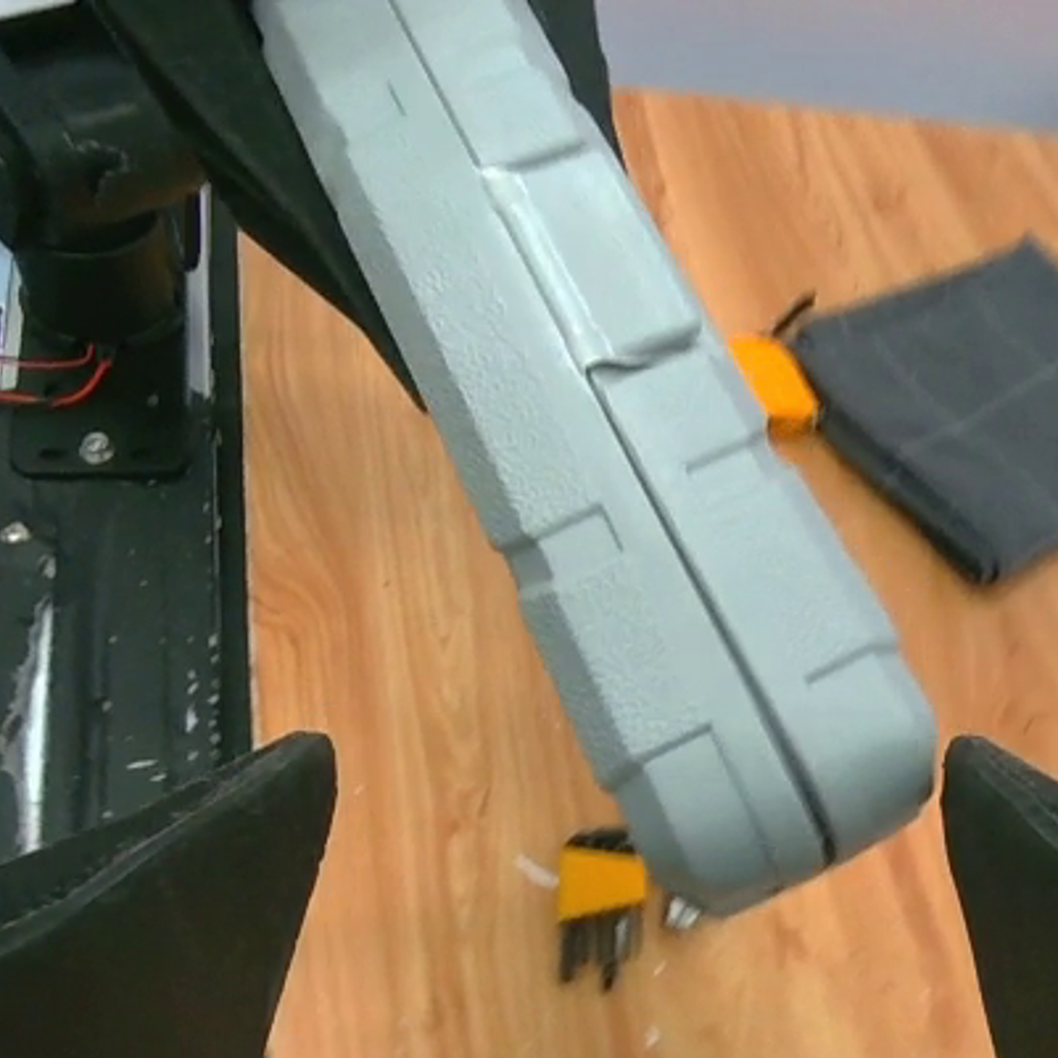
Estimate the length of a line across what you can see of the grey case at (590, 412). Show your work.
Real span ≈ 4.5 cm
Endpoints: (460, 473), (723, 351)
Span in pixels = √((723 − 460)² + (473 − 351)²) = 290 px
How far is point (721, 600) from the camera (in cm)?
14.4
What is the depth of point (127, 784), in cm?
38.9
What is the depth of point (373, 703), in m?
0.432
